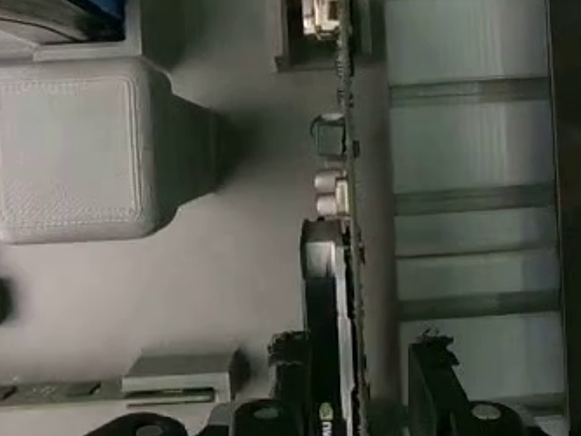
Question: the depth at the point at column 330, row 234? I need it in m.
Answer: 0.176 meters

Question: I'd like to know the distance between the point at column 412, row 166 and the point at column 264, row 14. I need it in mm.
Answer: 77 millimeters

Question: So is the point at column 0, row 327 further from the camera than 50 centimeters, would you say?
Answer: no

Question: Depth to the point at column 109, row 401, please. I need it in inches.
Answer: 9.2 inches

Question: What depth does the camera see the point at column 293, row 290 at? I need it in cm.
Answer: 25.2 centimeters

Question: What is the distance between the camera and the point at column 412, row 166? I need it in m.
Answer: 0.250 meters

